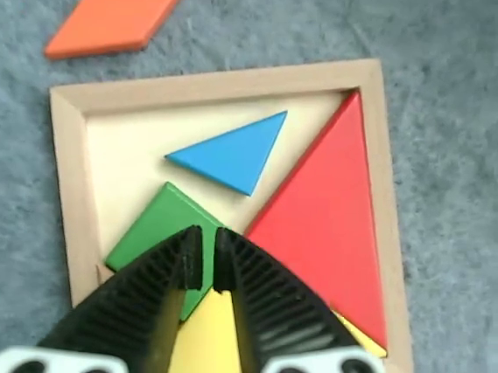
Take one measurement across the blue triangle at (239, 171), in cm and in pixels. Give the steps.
Actual span ~ 2.5 cm
Edge pixels: (225, 132), (248, 195)
Apparent span = sqrt((248 - 225)**2 + (195 - 132)**2) = 67 px
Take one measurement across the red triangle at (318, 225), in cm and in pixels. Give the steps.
Actual span ~ 4.7 cm
Edge pixels: (247, 233), (373, 220)
Apparent span = sqrt((373 - 247)**2 + (233 - 220)**2) = 127 px
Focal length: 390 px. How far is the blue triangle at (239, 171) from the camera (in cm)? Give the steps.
Distance = focal length * actual span / apparent span = 390 * 2.5 / 67 = 14.6 cm
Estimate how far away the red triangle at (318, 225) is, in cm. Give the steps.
Distance = focal length * actual span / apparent span = 390 * 4.7 / 127 = 14.4 cm
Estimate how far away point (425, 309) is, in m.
0.16
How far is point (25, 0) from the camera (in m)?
0.14
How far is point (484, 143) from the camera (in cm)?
16.3
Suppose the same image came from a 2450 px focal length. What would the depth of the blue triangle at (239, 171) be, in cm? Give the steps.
Distance = focal length * actual span / apparent span = 2450 * 2.5 / 67 = 91.4 cm
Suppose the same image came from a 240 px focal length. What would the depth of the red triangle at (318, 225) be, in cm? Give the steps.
Distance = focal length * actual span / apparent span = 240 * 4.7 / 127 = 8.9 cm
